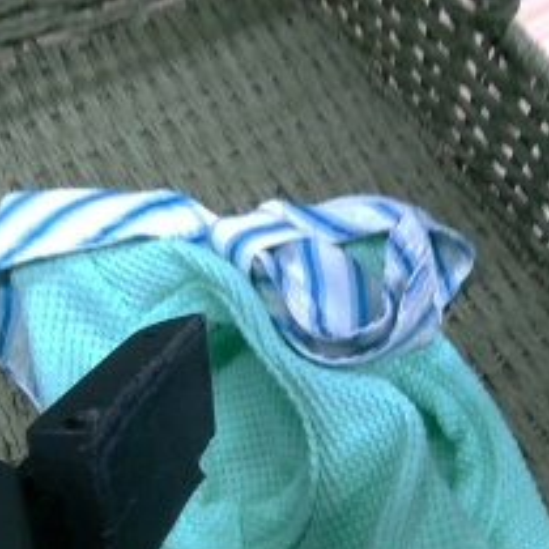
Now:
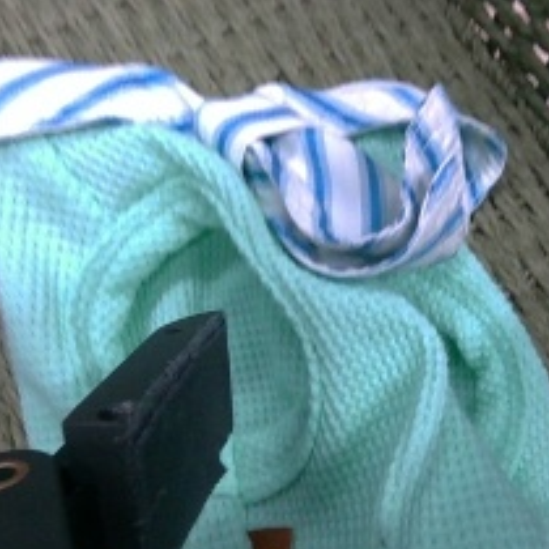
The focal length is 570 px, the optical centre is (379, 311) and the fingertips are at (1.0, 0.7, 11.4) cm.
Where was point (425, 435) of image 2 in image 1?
[407, 496]
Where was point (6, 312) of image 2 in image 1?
[45, 400]
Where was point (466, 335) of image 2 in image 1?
[444, 412]
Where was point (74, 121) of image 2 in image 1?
[111, 239]
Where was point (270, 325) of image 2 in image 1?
[273, 407]
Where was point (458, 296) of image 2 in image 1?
[436, 377]
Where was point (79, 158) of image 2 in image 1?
[113, 268]
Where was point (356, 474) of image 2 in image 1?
[350, 536]
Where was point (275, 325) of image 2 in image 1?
[278, 407]
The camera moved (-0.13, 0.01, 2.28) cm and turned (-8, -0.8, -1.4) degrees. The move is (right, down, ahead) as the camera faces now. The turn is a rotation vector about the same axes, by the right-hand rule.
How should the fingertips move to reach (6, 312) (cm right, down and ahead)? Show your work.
Same point in image 1: (45, 400)
Lens distortion: small
Without the rotation = (45, 400) rotated by (8, 0.8, 1.4) degrees = (58, 311)
Disparity in x = 58 - 6 = 52 px
Pixels from centre = 58 - 379 = -321 px
Depth = (focal length × move right - pixels from centre × move ahead) / disparity = (570 × (-0.13) - (-321) × 2.28) / 52 = (-74.1 - (-731.88)) / 52 = 657.78 / 52 = 12.6 cm
Right of the camera = (x - centre x) × depth / focal length = (6 - 379) × 12.6 / 570 = -8.2 cm
Down from the camera = (y - centre y) × depth / focal length = (312 - 311) × 12.6 / 570 = 0.0 cm
Offset = (right, down, depth) - fingertips = (-8.2, 0.0, 12.6) - (1.0, 0.7, 11.4) = (-9.2, -0.7, 1.2) cm
Between the fingers? no
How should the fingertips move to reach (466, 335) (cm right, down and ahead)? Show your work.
Same point in image 1: (444, 412)
Lens distortion: small
Without the rotation = (444, 412) rotated by (8, 0.8, 1.4) degrees = (450, 333)
Disparity in x = 450 - 466 = -16 px
Pixels from centre = 450 - 379 = 71 px
Depth = (focal length × move right - pixels from centre × move ahead) / disparity = (570 × (-0.13) - 71 × 2.28) / (-16) = (-74.1 - 161.88) / (-16) = -235.98 / (-16) = 14.7 cm
Right of the camera = (x - centre x) × depth / focal length = (466 - 379) × 14.7 / 570 = 2.2 cm
Down from the camera = (y - centre y) × depth / focal length = (335 - 311) × 14.7 / 570 = 0.6 cm
Offset = (right, down, depth) - fingertips = (2.2, 0.6, 14.7) - (1.0, 0.7, 11.4) = (1.2, -0.1, 3.3) cm
Between the fingers? no
